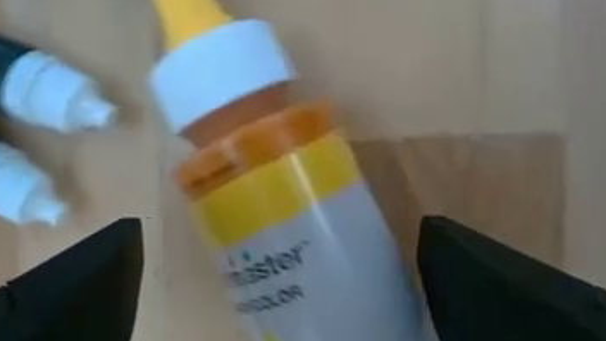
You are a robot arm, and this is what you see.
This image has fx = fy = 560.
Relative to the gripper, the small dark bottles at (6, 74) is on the left.
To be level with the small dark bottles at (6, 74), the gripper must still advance 32 mm.
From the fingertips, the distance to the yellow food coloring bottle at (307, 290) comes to 14 mm.
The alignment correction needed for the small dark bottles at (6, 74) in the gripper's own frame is 64 mm left and 27 mm up.
